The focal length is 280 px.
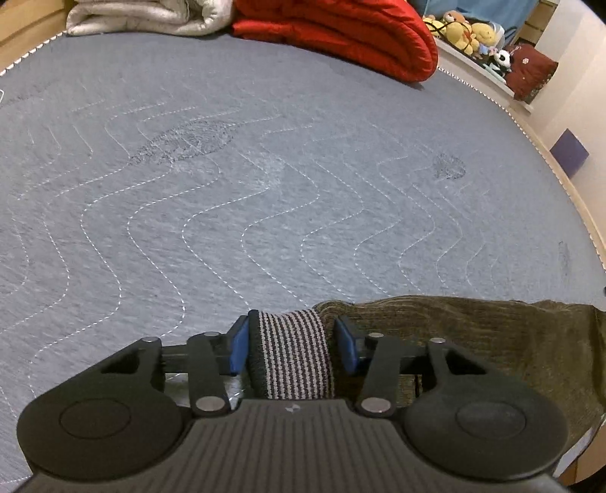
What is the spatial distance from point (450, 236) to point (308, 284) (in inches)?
9.27

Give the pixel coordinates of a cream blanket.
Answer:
(151, 16)

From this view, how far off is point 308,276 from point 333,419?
0.711 ft

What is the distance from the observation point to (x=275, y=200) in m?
0.315

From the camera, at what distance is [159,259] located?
238 millimetres

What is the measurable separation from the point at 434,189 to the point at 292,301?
1.041 feet

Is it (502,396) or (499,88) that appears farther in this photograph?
(499,88)

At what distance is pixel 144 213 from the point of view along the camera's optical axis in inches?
10.20

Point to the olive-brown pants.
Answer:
(473, 341)

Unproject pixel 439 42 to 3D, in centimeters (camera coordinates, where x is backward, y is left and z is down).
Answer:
(-95.8, -70.7, -102.5)

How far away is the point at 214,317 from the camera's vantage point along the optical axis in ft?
0.737

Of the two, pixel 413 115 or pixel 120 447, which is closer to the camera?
pixel 120 447

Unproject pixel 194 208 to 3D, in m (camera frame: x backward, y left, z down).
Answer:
(-0.280, 0.103, -0.046)

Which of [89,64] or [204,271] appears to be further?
[89,64]

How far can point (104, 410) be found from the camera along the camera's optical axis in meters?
0.049

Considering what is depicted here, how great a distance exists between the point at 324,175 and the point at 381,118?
0.866 feet

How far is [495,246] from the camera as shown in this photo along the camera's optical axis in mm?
384

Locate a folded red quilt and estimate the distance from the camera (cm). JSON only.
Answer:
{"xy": [360, 34], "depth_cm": 57.0}

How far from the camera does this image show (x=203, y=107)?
1.259 feet

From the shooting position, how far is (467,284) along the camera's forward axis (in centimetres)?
32.0

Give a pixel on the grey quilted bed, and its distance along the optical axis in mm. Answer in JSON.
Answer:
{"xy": [227, 170], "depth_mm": 321}
